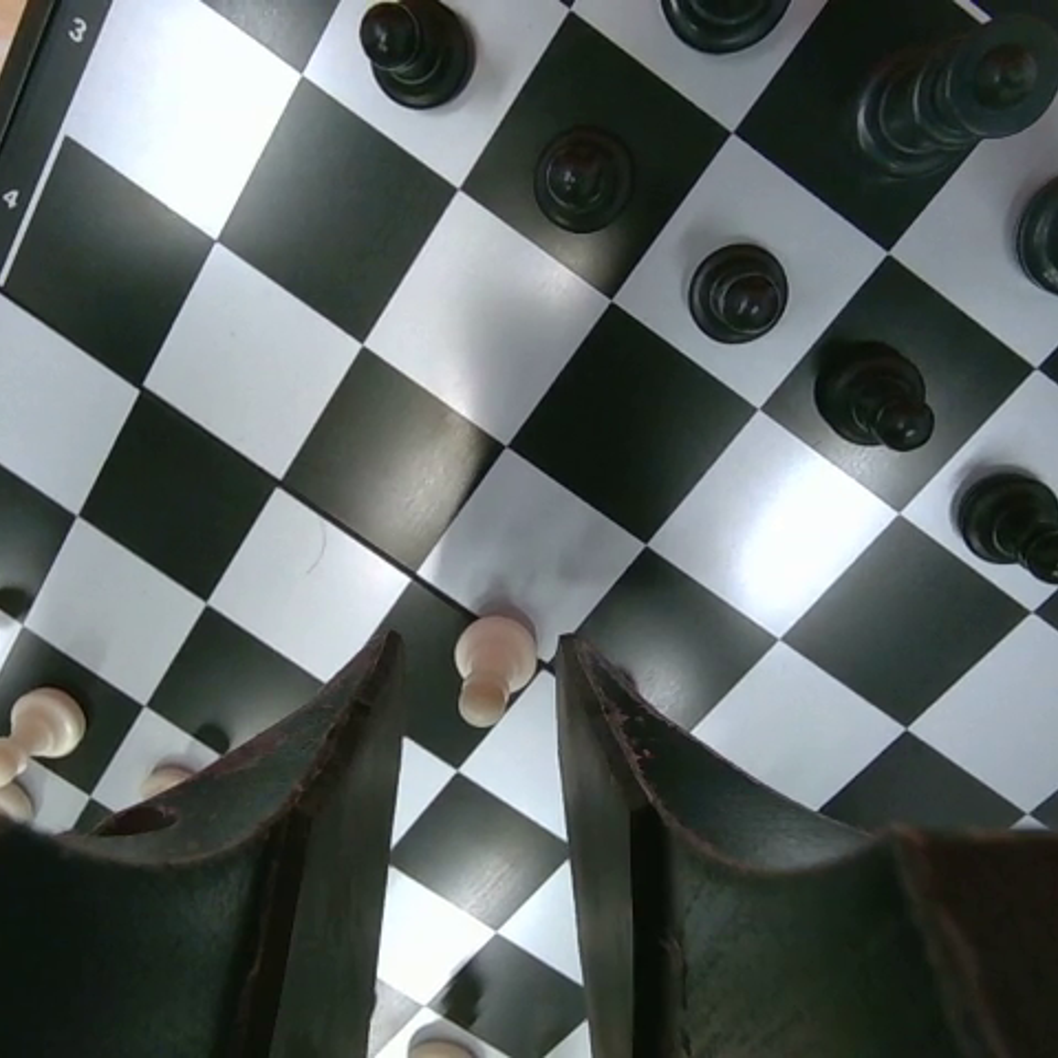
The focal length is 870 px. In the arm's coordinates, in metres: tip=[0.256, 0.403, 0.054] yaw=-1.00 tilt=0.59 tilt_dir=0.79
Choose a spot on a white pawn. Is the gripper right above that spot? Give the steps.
White pawn: pixel (494, 655)
Going straight down, the gripper lands at: (495, 613)
Error right in the picture: about 0.001 m
Error up in the picture: about -0.006 m
Picture right, in the arm's axes = (cos(yaw), sin(yaw)) = (cos(-1.00), sin(-1.00)) = (0.540, -0.841)
Picture up, in the arm's axes = (-sin(yaw), cos(yaw)) = (0.841, 0.540)
Move = error right * picture right + error up * picture up = 0.001 * (0.540, -0.841) + (-0.006) * (0.841, 0.540) = (-0.005, -0.004) m
New position = tip + move = (0.256, 0.403) + (-0.005, -0.004) = (0.251, 0.399) m
Length of the move = sqrt((-0.005)^2 + (-0.004)^2) = 0.006 m
Lined up (within 0.02 m)? 0.006 < 0.02, so yes
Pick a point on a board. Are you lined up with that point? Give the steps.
Board: pixel (261, 386)
Going straight down, the gripper lands at: (495, 613)
Error right in the picture: about -0.045 m
Error up in the picture: about 0.042 m
Picture right, in the arm's axes = (cos(yaw), sin(yaw)) = (cos(-1.00), sin(-1.00)) = (0.540, -0.841)
Picture up, in the arm's axes = (-sin(yaw), cos(yaw)) = (0.841, 0.540)
Move = error right * picture right + error up * picture up = -0.045 * (0.540, -0.841) + 0.042 * (0.841, 0.540) = (0.011, 0.061) m
New position = tip + move = (0.256, 0.403) + (0.011, 0.061) = (0.267, 0.464) m
Length of the move = sqrt(0.011^2 + 0.061^2) = 0.062 m
Lined up (within 0.02 m)? 0.062 >= 0.02, so no
